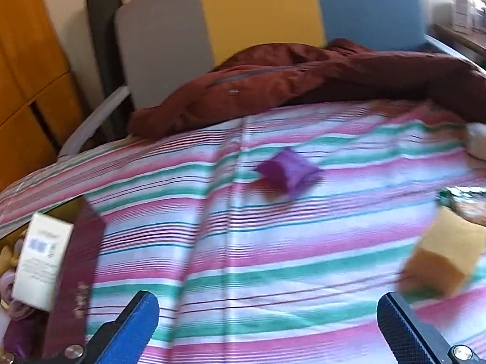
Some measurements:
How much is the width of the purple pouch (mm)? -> 52mm.
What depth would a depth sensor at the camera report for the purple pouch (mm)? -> 277mm.
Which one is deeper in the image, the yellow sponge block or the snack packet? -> The snack packet.
